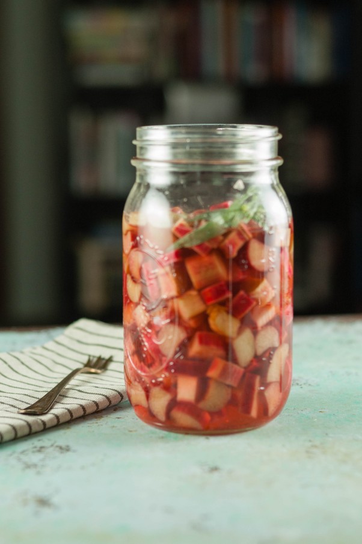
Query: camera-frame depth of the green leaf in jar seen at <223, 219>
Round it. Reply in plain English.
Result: The depth is 61 centimeters.
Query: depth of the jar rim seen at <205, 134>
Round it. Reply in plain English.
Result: The depth is 61 centimeters.
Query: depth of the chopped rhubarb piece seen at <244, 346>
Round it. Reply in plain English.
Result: The depth is 61 centimeters.
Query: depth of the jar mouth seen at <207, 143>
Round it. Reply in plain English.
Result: The depth is 61 centimeters.
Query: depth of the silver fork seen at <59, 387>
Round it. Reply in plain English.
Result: The depth is 67 centimeters.
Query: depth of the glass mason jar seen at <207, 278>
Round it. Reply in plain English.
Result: The depth is 60 centimeters.
